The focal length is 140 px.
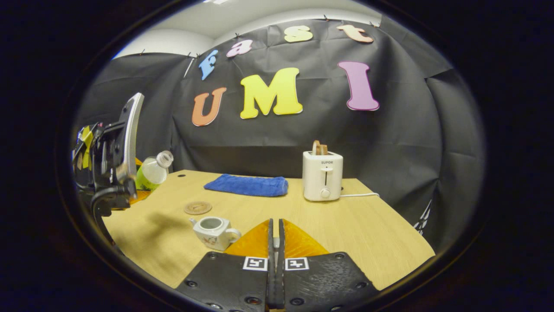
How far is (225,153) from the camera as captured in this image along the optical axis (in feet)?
2.509

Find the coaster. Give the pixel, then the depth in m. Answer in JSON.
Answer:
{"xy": [198, 207], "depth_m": 0.347}

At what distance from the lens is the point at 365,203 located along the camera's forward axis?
35.6cm

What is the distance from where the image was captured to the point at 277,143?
0.664 m

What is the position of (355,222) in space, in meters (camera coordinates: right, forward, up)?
(0.192, 0.266, -0.176)

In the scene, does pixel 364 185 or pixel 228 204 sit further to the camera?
pixel 364 185

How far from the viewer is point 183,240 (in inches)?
7.41

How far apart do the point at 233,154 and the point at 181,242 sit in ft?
2.023

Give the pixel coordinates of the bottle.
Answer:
(153, 170)

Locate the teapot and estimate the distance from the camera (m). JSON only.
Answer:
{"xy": [214, 232], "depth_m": 0.177}

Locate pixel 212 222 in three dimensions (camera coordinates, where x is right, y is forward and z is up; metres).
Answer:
(-0.124, 0.212, -0.135)

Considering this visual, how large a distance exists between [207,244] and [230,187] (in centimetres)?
36.1

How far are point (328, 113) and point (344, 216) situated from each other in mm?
478

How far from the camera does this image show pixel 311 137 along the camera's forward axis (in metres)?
0.607

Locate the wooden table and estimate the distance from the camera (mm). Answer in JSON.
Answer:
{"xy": [346, 225], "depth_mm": 262}

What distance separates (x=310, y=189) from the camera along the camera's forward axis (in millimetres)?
419

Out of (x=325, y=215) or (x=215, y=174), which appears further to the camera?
(x=215, y=174)

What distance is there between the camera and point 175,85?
83.8 cm

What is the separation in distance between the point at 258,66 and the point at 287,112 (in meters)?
0.422

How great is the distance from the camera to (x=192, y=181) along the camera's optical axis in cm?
61.9

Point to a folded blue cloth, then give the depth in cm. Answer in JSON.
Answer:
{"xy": [246, 185], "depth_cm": 54.7}

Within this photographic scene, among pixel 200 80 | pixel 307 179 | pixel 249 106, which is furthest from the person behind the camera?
pixel 200 80

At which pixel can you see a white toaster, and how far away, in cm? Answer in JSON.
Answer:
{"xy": [322, 182], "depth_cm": 40.2}
